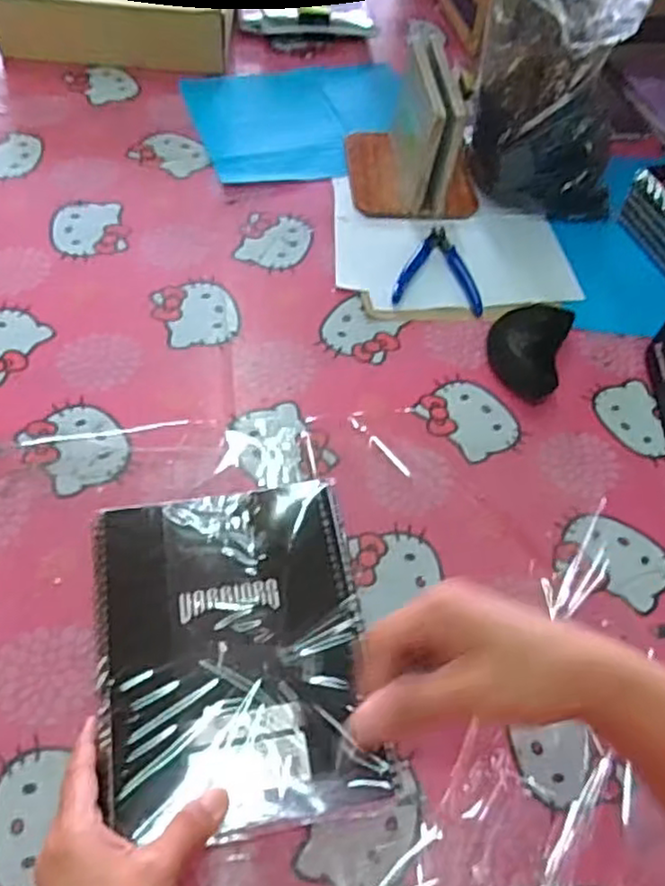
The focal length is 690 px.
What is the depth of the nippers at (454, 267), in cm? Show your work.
Opposite edges: (391, 299), (482, 300)
True size ≈ 9.0 cm
Size in pixels = √((482 - 391)² + (300 - 299)²) = 91 px
Depth = focal length × true size / size in pixels = 690 × 9.0 / 91 = 68.2 cm
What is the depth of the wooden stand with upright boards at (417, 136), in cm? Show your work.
Opposite edges: (411, 27), (432, 219)
True size ≈ 20.0 cm
Size in pixels = √((432 - 411)² + (219 - 27)²) = 193 px
Depth = focal length × true size / size in pixels = 690 × 20.0 / 193 = 71.5 cm
